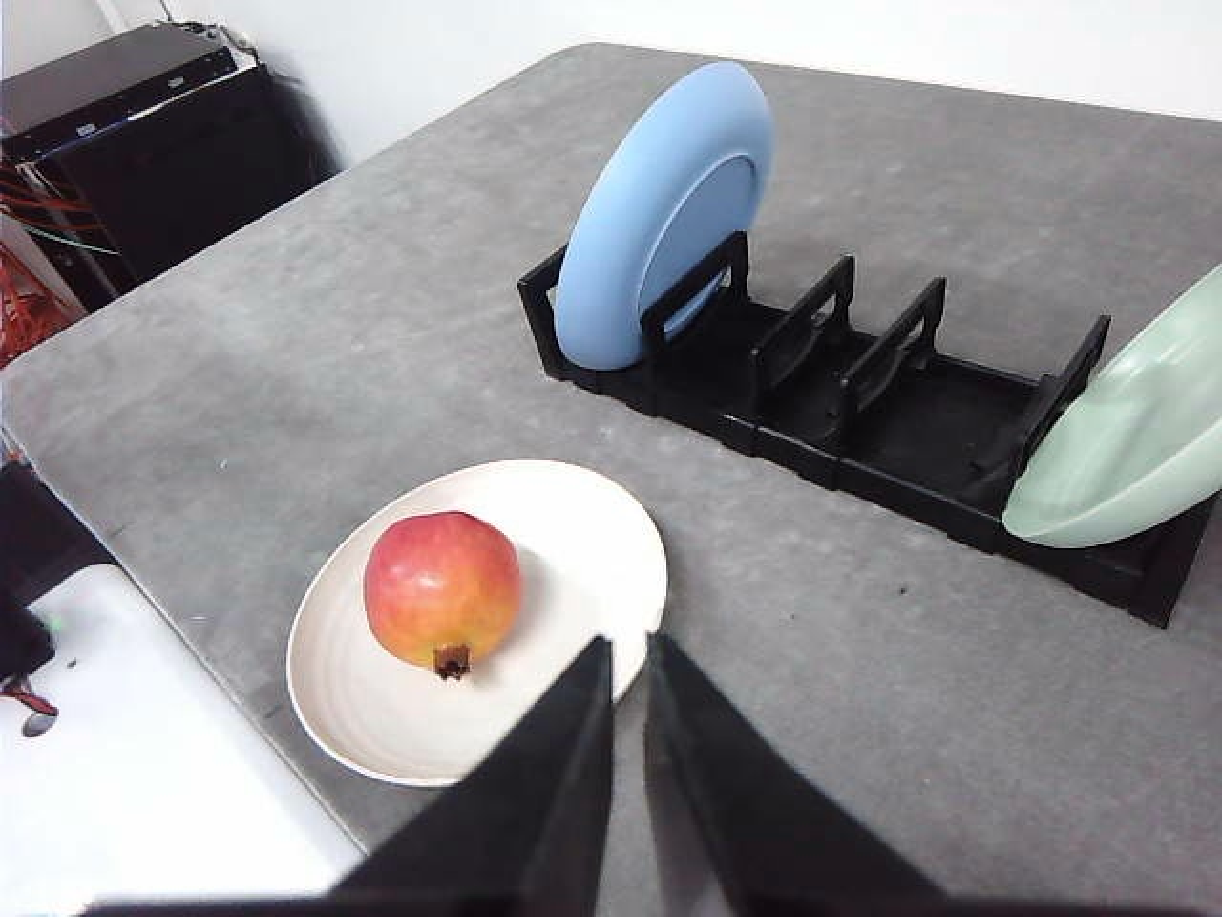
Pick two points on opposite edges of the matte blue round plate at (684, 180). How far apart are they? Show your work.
Actual span ~ 18.1 cm
Edge pixels: (558, 337), (761, 91)
Apparent span = sqrt((761 - 558)**2 + (337 - 91)**2) = 319 px
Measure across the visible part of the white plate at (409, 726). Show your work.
Actual span ~ 19.9 cm
Edge pixels: (295, 706), (652, 524)
Apparent span = sqrt((652 - 295)**2 + (706 - 524)**2) = 401 px
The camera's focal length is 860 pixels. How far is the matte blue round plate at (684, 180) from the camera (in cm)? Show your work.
Distance = focal length * actual span / apparent span = 860 * 18.1 / 319 = 48.8 cm
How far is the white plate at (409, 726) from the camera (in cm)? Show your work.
Distance = focal length * actual span / apparent span = 860 * 19.9 / 401 = 42.7 cm
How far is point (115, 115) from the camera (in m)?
1.520
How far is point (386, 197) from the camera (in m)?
0.875
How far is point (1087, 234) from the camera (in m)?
0.609
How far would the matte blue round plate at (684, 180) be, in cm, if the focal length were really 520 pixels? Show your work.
Distance = focal length * actual span / apparent span = 520 * 18.1 / 319 = 29.5 cm
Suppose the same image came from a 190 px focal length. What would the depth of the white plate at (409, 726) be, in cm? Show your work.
Distance = focal length * actual span / apparent span = 190 * 19.9 / 401 = 9.4 cm
